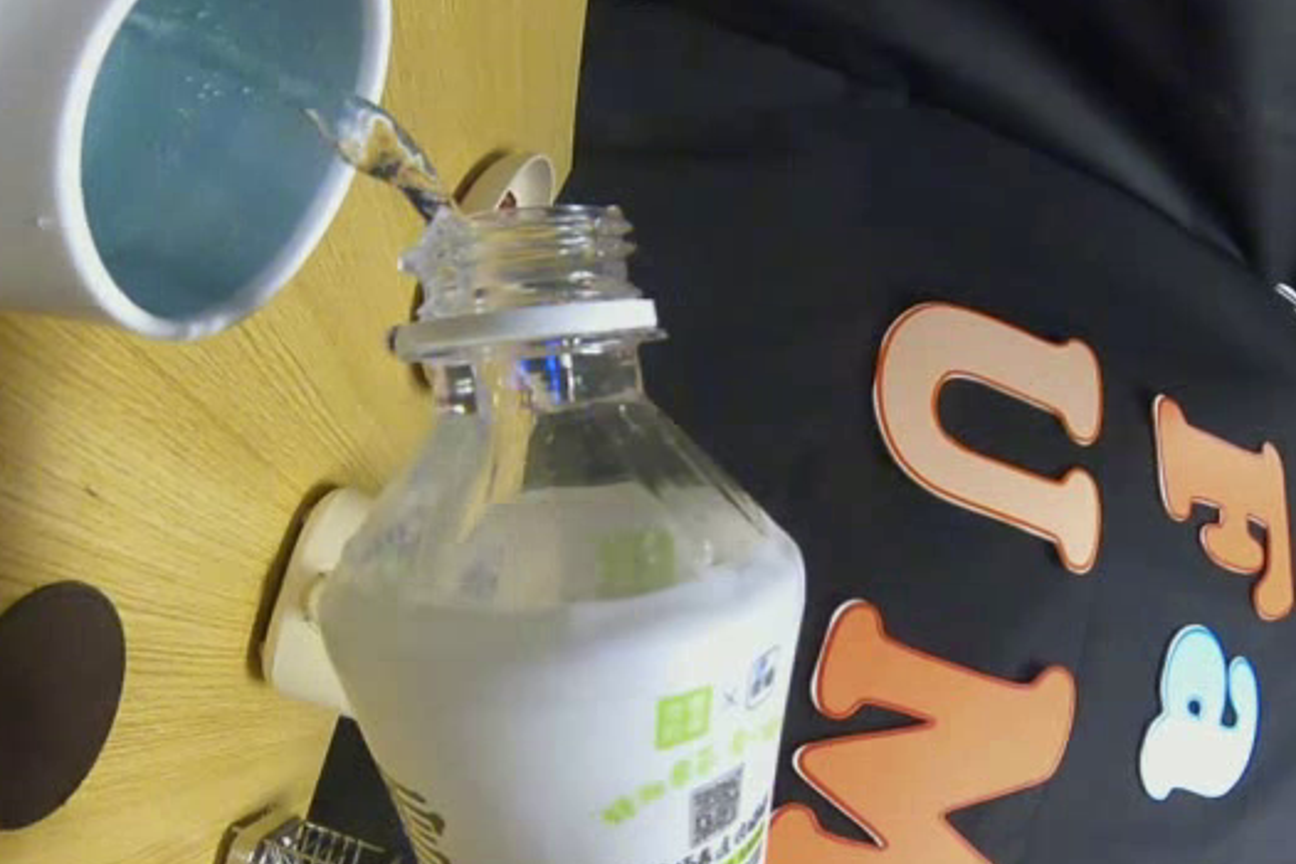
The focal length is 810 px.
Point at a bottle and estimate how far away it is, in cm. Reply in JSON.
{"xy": [566, 581], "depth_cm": 7.6}
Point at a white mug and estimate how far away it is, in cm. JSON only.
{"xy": [72, 211], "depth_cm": 5.0}
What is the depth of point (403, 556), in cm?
8.2
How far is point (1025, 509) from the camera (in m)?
0.702
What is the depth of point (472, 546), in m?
0.080
